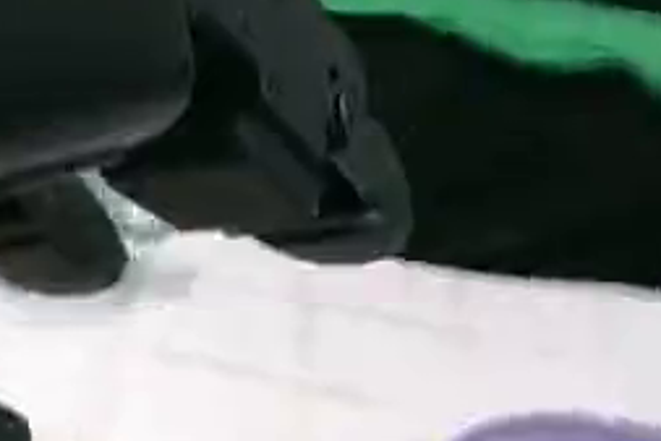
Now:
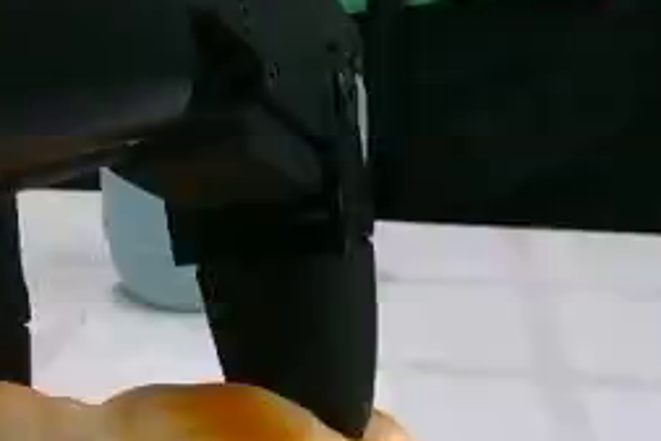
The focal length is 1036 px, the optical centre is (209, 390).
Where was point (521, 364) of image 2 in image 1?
[282, 370]
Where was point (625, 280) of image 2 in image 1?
[373, 302]
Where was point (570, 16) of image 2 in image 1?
[375, 43]
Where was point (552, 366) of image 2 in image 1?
[304, 375]
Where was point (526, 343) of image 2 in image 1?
[289, 352]
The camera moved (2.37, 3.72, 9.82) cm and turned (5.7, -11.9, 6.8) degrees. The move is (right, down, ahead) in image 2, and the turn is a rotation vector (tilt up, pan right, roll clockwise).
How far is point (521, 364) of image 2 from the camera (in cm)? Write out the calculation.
In image 1: (282, 370)
Lens distortion: small
Corrected for the turn = (282, 370) rotated by (-5.7, 11.9, -6.8) degrees = (508, 453)
Parallax in y = 453 - 364 = 89 px
Pixels from centre = 453 - 390 = 63 px
Depth = (focal length · move down - pixels from centre · move ahead) / parallax = (1036 · 3.72 - 63 · 9.82) / 89 = (3853.92 - 618.66) / 89 = 3235.26 / 89 = 36.4 cm
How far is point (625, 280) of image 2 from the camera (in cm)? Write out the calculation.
In image 1: (373, 302)
Lens distortion: small
Corrected for the turn = (373, 302) rotated by (-5.7, 11.9, -6.8) degrees = (597, 370)
Parallax in y = 370 - 280 = 90 px
Pixels from centre = 370 - 390 = -20 px
Depth = (focal length · move down - pixels from centre · move ahead) / parallax = (1036 · 3.72 - (-20) · 9.82) / 90 = (3853.92 - (-196.4)) / 90 = 4050.32 / 90 = 45.0 cm
